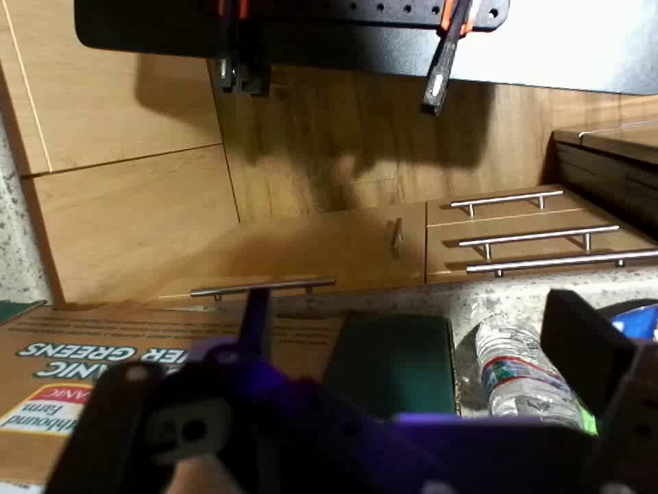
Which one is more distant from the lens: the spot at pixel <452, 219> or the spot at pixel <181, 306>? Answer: The spot at pixel <452, 219> is the farther one.
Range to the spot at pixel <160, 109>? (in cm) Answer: The spot at pixel <160, 109> sits about 105.2 centimeters away.
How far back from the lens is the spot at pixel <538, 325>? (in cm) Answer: It's about 52.5 centimeters away.
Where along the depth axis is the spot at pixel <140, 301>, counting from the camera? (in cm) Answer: Close to 64.9 centimeters.
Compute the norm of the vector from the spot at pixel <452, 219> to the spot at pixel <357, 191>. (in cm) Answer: roughly 45.8 centimeters
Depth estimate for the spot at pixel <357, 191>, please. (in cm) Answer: Its depth is about 137.0 centimeters.
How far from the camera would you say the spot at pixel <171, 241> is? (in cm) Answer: 102.4 centimeters from the camera.
